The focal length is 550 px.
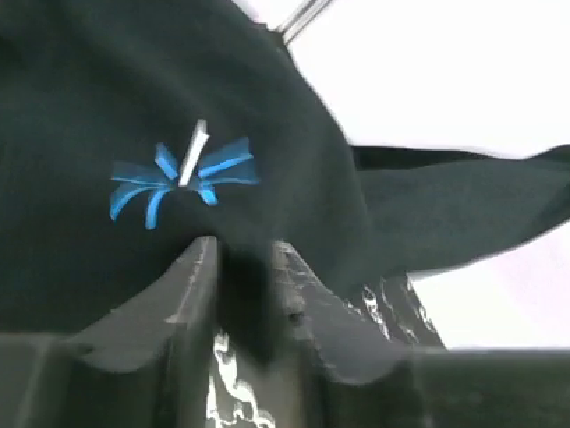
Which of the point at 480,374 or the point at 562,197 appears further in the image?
the point at 562,197

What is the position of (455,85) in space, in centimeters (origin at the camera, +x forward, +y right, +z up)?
(83.3, 25.7, 19.6)

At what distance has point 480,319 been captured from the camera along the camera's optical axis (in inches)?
35.23

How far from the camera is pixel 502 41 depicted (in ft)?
2.546

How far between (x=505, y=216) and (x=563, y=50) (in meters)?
0.477

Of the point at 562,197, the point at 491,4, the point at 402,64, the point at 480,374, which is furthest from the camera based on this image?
the point at 402,64

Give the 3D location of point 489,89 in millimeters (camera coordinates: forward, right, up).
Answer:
(804, 299, 182)

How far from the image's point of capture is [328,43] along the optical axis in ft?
3.147

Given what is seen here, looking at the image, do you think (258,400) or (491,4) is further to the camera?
(491,4)

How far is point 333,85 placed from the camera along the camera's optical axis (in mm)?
970

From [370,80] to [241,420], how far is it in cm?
59.2

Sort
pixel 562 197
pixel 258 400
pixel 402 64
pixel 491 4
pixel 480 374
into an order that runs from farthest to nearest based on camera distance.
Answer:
1. pixel 402 64
2. pixel 491 4
3. pixel 258 400
4. pixel 562 197
5. pixel 480 374

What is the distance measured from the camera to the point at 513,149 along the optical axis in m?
0.802

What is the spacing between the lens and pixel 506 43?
77.4 cm

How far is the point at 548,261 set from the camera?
807 mm

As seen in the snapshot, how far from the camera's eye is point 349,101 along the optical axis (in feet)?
3.136

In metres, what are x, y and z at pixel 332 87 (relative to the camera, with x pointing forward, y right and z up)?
(0.973, 0.084, 0.228)

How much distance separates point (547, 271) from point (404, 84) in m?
0.353

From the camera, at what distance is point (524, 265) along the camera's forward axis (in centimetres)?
83.1

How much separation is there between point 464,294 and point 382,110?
1.079 ft

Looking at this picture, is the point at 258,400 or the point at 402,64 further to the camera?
the point at 402,64

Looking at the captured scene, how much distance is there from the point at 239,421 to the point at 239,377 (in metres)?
0.046

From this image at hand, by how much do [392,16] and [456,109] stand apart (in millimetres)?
185
